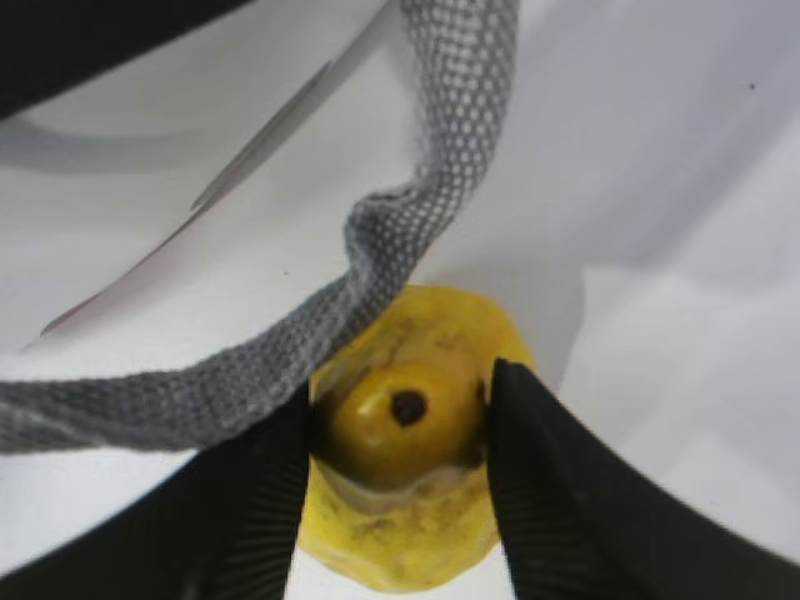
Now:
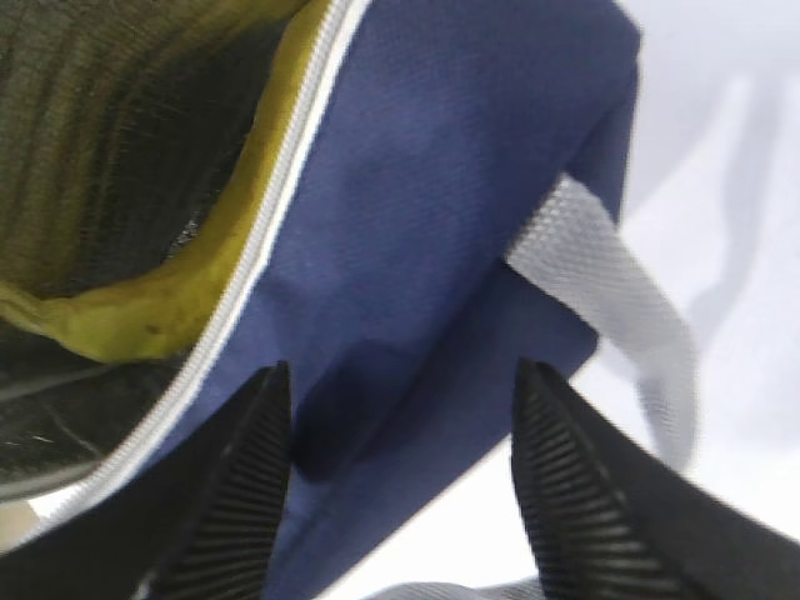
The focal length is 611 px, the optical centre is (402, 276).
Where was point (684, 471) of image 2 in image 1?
[536, 360]
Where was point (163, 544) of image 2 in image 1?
on the gripper
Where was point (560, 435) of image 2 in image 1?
on the gripper
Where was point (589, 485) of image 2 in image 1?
on the gripper
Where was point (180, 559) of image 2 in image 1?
on the gripper
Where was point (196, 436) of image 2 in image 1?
on the gripper
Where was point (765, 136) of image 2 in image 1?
out of view
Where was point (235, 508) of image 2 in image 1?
on the gripper
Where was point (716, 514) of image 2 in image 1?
on the gripper
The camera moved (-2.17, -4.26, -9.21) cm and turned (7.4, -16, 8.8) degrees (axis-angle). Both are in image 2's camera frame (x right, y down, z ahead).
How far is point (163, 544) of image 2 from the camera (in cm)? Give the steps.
Match in image 1: it moves with the camera, so can't triangulate
Estimated depth ≈ 6.5 cm
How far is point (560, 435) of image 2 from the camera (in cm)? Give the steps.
Match in image 1: it moves with the camera, so can't triangulate
Estimated depth ≈ 9.2 cm
